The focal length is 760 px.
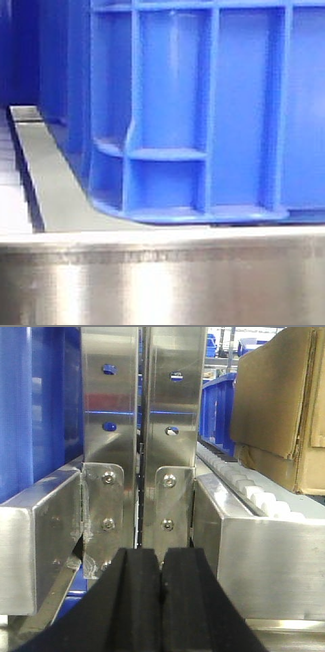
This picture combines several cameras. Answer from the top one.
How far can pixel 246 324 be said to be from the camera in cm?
23.7

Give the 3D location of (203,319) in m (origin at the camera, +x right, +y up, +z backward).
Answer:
(0.012, -0.048, -0.234)

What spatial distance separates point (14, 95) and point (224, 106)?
452mm

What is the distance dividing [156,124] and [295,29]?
5.9 cm

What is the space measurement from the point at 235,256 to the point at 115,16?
0.117m

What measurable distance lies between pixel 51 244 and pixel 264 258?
0.065 metres

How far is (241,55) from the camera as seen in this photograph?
0.947ft

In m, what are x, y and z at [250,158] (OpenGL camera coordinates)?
(0.033, 0.001, -0.297)

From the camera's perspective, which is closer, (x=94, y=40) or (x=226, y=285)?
(x=226, y=285)

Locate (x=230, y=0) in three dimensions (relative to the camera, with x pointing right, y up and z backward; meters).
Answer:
(0.024, 0.058, -0.281)

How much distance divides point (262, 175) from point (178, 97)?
0.144 feet

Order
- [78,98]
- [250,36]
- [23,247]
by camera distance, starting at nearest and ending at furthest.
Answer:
[23,247] < [250,36] < [78,98]

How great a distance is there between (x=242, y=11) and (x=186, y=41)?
0.022 metres

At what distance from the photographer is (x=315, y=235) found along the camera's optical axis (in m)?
0.229

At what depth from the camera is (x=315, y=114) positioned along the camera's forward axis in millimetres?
297

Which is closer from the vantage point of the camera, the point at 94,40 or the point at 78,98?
the point at 94,40

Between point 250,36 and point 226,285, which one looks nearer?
point 226,285

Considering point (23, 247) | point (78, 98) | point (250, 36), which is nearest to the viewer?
point (23, 247)

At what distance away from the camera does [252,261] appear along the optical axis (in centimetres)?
23.6

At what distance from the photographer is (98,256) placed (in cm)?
22.5

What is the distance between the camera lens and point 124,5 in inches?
11.30

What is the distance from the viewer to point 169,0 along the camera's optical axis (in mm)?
282

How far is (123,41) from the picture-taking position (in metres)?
0.296
